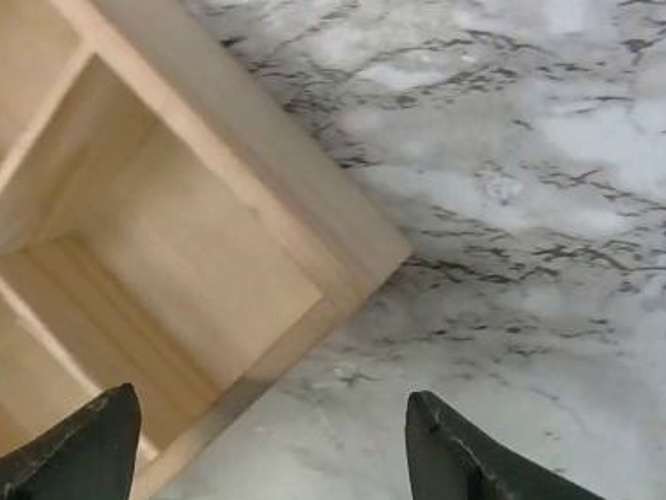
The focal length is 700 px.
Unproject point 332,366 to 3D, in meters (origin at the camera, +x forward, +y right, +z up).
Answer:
(0.205, 0.000, -0.035)

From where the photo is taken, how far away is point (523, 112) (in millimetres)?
177

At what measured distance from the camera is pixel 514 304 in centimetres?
18.6

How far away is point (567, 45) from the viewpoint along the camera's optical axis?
0.562ft

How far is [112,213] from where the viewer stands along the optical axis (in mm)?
217

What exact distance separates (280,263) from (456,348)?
5.6cm

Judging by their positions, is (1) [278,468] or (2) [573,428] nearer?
(2) [573,428]

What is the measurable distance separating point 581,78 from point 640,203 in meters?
0.03

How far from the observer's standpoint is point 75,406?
0.24m

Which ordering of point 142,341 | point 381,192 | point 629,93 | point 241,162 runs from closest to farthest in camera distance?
1. point 241,162
2. point 629,93
3. point 381,192
4. point 142,341

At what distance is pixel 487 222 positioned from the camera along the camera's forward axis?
0.18 m

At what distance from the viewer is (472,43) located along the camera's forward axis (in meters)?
0.18

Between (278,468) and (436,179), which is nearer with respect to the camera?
(436,179)

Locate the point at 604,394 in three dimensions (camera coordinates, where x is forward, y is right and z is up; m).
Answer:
(0.184, 0.072, -0.038)

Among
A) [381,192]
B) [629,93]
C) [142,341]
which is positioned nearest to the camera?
[629,93]

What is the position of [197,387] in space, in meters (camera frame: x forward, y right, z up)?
(0.213, -0.042, -0.043)

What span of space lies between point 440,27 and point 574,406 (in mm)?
104

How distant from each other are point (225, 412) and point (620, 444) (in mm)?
105

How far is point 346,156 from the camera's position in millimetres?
192

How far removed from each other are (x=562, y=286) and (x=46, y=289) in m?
0.14

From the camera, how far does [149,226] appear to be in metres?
0.21

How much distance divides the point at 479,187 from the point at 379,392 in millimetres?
65
